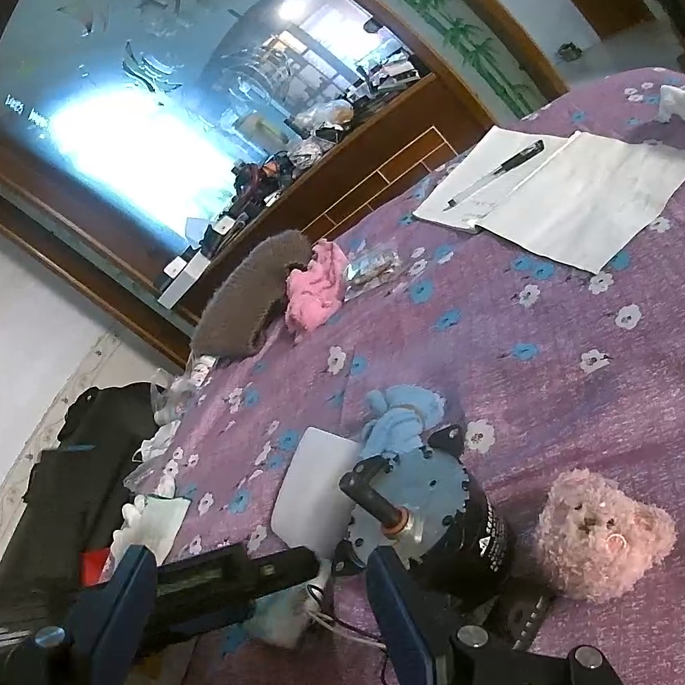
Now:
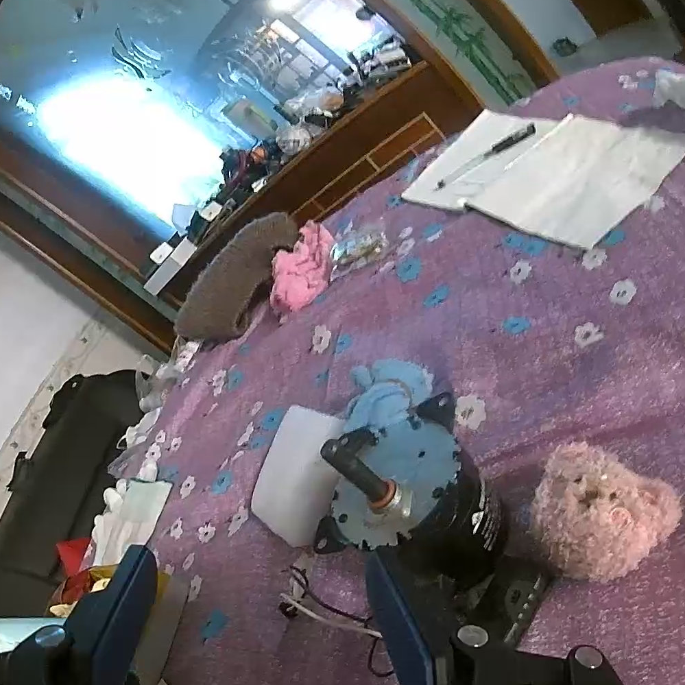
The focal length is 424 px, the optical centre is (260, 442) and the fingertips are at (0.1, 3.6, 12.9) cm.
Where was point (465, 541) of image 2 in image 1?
[473, 564]
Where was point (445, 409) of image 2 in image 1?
[455, 440]
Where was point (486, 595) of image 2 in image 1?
[491, 614]
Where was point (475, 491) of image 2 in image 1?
[482, 517]
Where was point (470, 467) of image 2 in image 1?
[478, 494]
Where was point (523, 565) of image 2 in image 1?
[526, 586]
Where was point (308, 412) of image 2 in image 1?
[324, 434]
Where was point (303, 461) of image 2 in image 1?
[320, 482]
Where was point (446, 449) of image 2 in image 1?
[456, 479]
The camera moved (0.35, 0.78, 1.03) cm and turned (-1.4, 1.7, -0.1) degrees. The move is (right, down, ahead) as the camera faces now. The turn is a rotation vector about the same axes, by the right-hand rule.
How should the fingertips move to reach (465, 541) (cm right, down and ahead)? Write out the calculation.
Same point in image 1: (473, 564)
Lens distortion: too large to triangulate
Depth ≈ 13.5 cm
Right of the camera ≈ 7.3 cm
Down from the camera ≈ 3.5 cm
Offset = (right, down, depth) - fingertips = (7.3, 3.5, 13.5) - (0.1, 3.6, 12.9) = (7.2, -0.1, 0.6) cm
Would the fingertips close on that exact spot? no
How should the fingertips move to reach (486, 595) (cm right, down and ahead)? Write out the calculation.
Same point in image 1: (491, 614)
Lens distortion: too large to triangulate
Depth ≈ 13.0 cm
Right of the camera ≈ 8.1 cm
Down from the camera ≈ 5.5 cm
Offset = (right, down, depth) - fingertips = (8.1, 5.5, 13.0) - (0.1, 3.6, 12.9) = (8.0, 1.9, 0.1) cm
Would the fingertips close on that exact spot? no
